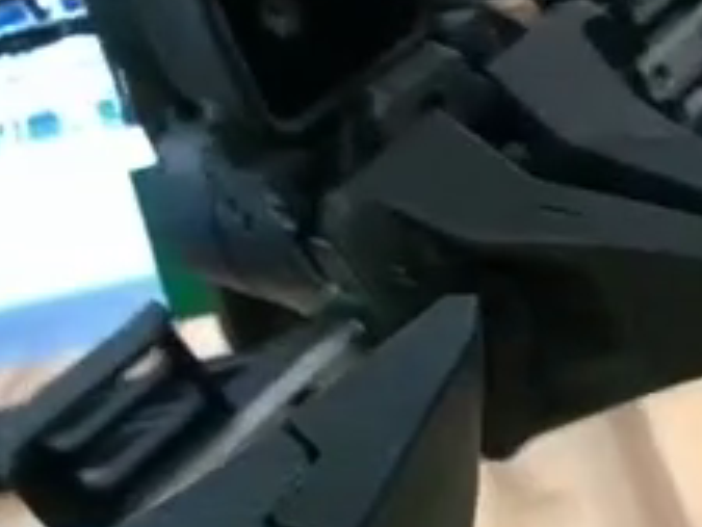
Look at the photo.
[request] Does pixel (276, 350) lie beyond 90 mm of the camera? Reply YES or NO.
[reply] YES
[request] So how far away from us is pixel (669, 325) in this picture in millimetres?
[reply] 145 mm
[request] Depth of pixel (98, 219) from the viewer in millimetres?
[reply] 3817 mm
[request] So how far away from us is pixel (404, 410) in this picture in millimetres?
[reply] 79 mm
[request] Along the optical axis, what's the offset from pixel (282, 151) to pixel (32, 232) in millimetres?
[reply] 3704 mm
[request] what is distance between pixel (98, 219) and pixel (17, 7)
Measure in millimetres.
[reply] 821 mm
